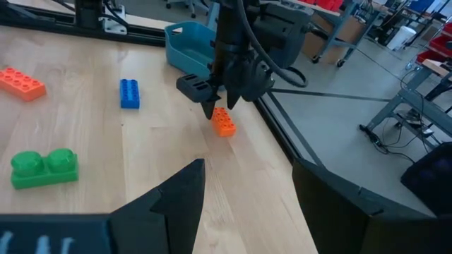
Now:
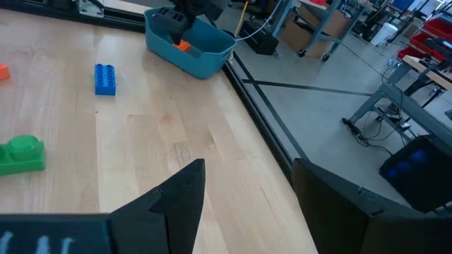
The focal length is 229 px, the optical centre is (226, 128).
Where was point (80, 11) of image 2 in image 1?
[105, 29]
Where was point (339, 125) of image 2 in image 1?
[356, 132]
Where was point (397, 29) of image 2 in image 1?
[415, 32]
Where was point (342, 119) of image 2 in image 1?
[359, 126]
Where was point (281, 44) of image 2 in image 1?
hidden
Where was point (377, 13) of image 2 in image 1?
[393, 17]
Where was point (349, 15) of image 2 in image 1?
[363, 20]
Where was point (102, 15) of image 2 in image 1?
[126, 32]
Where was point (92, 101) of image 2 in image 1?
[118, 115]
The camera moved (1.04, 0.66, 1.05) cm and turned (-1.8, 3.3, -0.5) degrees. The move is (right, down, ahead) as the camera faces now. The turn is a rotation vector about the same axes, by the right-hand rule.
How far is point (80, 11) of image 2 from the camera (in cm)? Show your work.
Same point in image 1: (105, 29)
Lens distortion: small
Without the rotation = (105, 29) rotated by (1.8, -3.3, 0.5) degrees = (87, 16)
Parallax in x = 87 - 80 = 7 px, too small to triangulate
Depth ≈ 51.0 cm
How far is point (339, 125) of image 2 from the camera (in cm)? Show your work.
Same point in image 1: (356, 132)
Lens distortion: small
Without the rotation = (356, 132) rotated by (1.8, -3.3, 0.5) degrees = (339, 126)
Parallax in y = 126 - 125 = 1 px, too small to triangulate
Depth ≈ 247.7 cm
